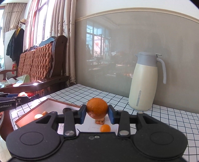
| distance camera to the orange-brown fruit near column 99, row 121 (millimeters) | 316 |
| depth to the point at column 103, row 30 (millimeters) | 552 |
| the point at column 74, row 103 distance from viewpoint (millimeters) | 464 |
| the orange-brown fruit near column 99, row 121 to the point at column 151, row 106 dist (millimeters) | 278 |
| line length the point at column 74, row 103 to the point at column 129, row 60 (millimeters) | 391 |
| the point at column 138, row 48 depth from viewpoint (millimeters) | 462 |
